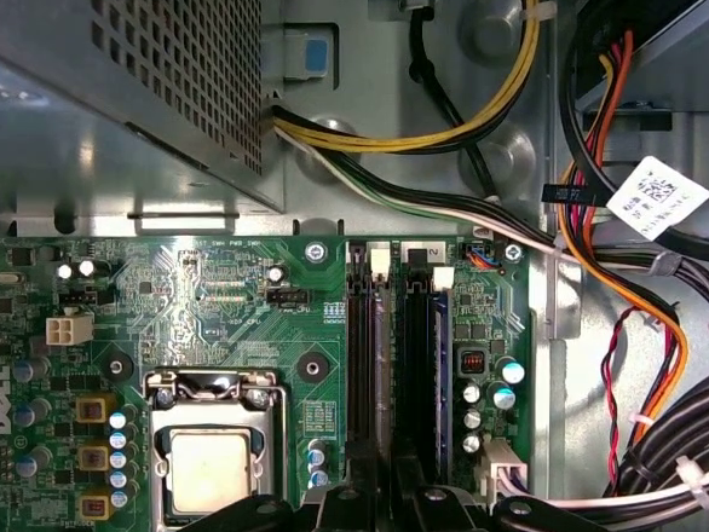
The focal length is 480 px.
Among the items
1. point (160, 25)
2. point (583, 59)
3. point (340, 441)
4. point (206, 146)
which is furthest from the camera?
point (340, 441)

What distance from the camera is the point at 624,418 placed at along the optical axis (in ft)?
0.617

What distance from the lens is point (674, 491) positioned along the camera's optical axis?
113 mm

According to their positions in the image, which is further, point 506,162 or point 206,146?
point 506,162

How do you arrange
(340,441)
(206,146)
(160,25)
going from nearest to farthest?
(160,25) < (206,146) < (340,441)

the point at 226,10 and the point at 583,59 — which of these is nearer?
the point at 226,10

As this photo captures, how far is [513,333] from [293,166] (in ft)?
0.342

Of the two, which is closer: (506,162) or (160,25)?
(160,25)

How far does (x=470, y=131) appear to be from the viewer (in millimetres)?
150

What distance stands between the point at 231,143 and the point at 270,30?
0.068 meters

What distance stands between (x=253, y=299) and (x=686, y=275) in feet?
0.470

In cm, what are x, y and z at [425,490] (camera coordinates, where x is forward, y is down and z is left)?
(11.2, 5.3, -1.7)

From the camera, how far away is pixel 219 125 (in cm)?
10.6

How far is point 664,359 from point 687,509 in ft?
0.243

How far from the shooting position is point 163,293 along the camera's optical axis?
0.180 metres

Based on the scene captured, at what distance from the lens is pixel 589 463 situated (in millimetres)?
185

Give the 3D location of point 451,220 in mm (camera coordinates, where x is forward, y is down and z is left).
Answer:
(177, -17, -36)

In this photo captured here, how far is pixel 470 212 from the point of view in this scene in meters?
0.173

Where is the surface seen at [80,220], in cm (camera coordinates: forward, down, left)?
(18.6, -1.8, 10.7)

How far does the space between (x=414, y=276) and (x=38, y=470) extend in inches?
6.29

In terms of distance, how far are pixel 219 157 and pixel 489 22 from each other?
0.133 meters

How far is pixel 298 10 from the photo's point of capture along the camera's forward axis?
18.8 centimetres

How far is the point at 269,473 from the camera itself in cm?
17.5
